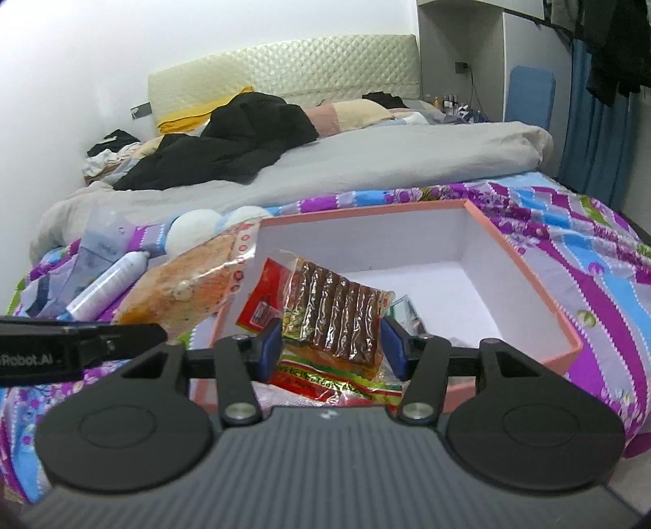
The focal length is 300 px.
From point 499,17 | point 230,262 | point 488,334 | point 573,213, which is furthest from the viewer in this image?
point 499,17

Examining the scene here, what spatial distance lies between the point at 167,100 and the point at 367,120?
1400 mm

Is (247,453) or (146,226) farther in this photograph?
(146,226)

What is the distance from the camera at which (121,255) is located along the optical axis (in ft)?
1.798

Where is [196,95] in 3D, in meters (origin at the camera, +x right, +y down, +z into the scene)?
(-0.870, -1.010, 1.638)

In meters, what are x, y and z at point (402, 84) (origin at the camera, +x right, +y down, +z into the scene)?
(0.491, -1.139, 1.800)

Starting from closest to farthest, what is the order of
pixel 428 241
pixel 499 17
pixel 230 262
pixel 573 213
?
pixel 230 262 → pixel 428 241 → pixel 573 213 → pixel 499 17

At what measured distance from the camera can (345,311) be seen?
0.152 m

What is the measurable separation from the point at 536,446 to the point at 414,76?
86.95 inches

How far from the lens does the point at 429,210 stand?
1.486 ft

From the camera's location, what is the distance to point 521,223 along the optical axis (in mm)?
537

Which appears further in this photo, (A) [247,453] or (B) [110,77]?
(B) [110,77]

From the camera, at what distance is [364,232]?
471 mm

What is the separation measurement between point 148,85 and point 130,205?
58.45 inches

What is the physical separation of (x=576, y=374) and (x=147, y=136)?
245.1cm

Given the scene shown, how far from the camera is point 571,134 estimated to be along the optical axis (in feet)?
5.483

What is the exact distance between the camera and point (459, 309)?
0.414 meters

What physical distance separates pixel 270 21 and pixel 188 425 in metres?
2.165

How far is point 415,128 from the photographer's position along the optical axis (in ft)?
3.163

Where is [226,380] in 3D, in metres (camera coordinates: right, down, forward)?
(-0.026, 0.032, 0.068)

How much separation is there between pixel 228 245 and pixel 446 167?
0.703 metres

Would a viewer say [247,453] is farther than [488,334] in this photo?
No

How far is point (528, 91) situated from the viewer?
1309 millimetres
